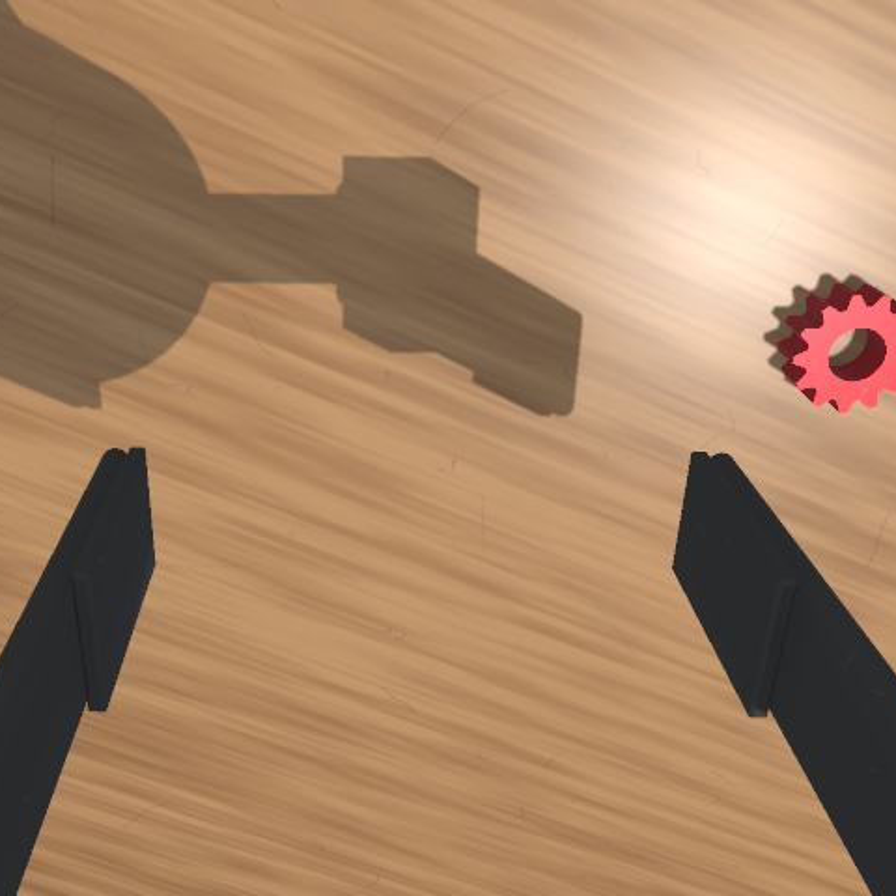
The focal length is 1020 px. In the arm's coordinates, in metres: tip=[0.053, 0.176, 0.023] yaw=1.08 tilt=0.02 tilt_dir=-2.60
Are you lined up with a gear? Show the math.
Gear: pixel (872, 359)
Going straight down, the gripper lands at: (407, 403)
Gap right in the image ~ 0.086 m
Gap up in the image ~ 0.012 m
Image right, in the arm's axes = (cos(yaw), sin(yaw)) = (cos(1.08), sin(1.08)) = (0.471, 0.882)
Image up, in the arm's axes = (-sin(yaw), cos(yaw)) = (-0.882, 0.471)
Move = gap right * image right + gap up * image up = 0.086 * (0.471, 0.882) + 0.012 * (-0.882, 0.471) = (0.030, 0.082) m
Target = tip + move = (0.053, 0.176) + (0.030, 0.082) = (0.083, 0.258) m
Distance to move = sqrt(0.030**2 + 0.082**2) = 0.087 m
Lined up (within 0.02 m)? 0.087 >= 0.02, so no
